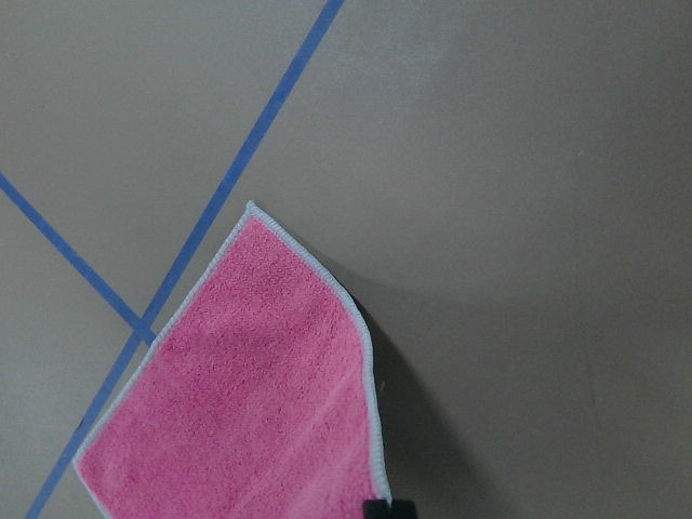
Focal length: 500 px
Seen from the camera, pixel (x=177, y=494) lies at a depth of 332 millimetres.
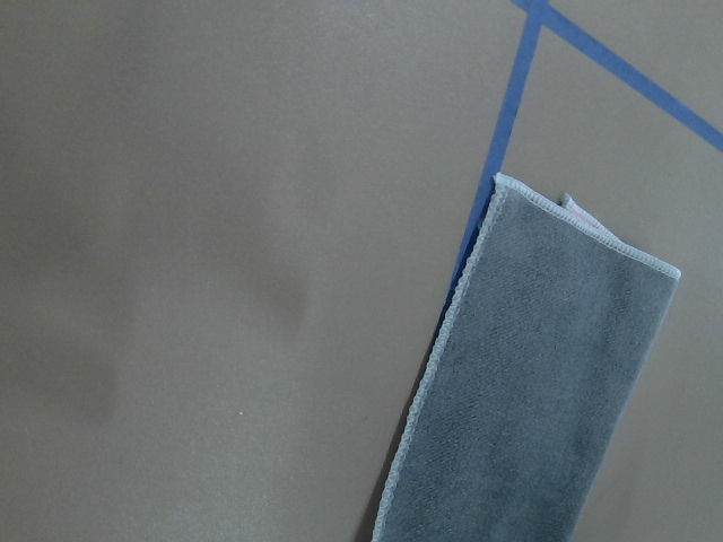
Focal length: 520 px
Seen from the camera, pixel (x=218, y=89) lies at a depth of 186 millimetres.
